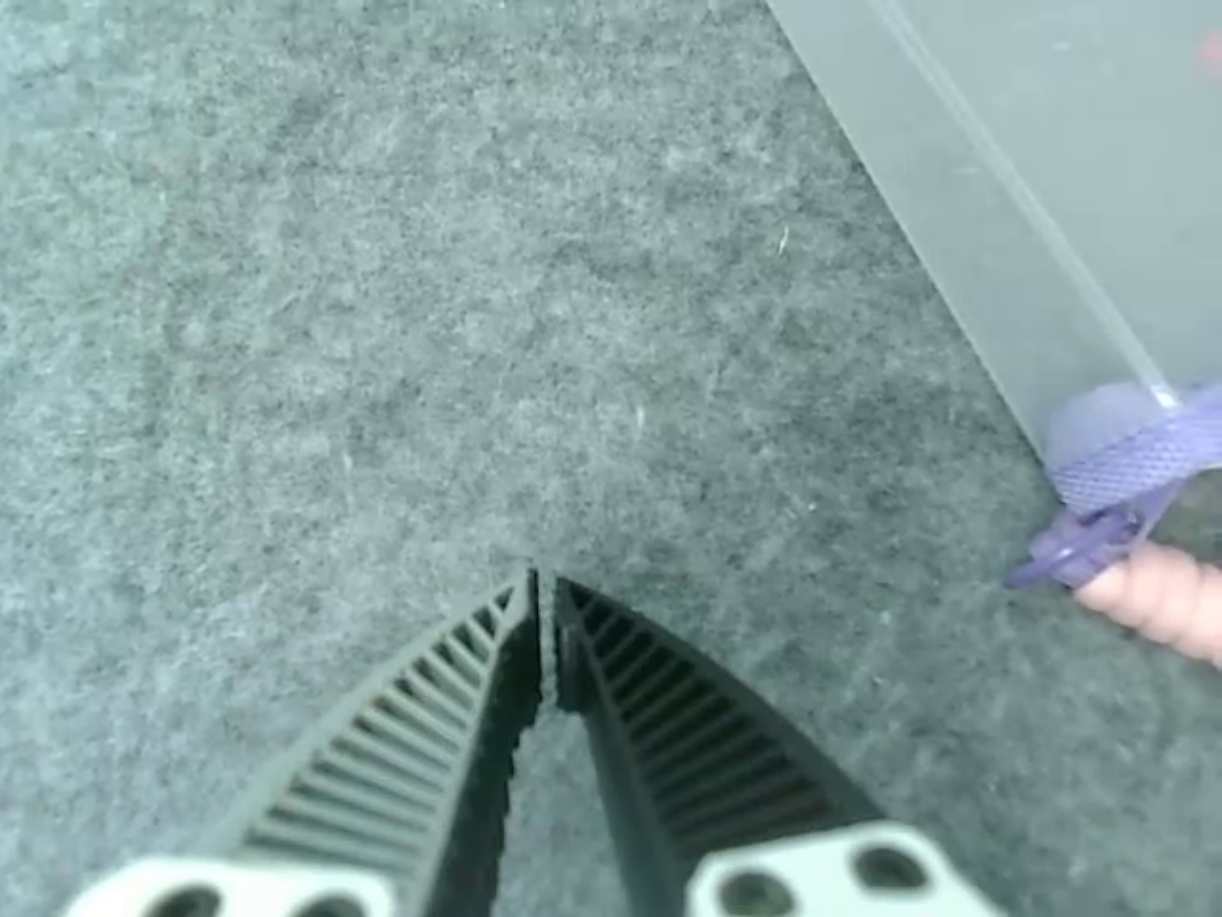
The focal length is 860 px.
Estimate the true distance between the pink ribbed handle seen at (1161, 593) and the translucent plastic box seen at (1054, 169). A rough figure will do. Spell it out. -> Nine centimetres
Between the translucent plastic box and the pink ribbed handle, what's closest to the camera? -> The pink ribbed handle
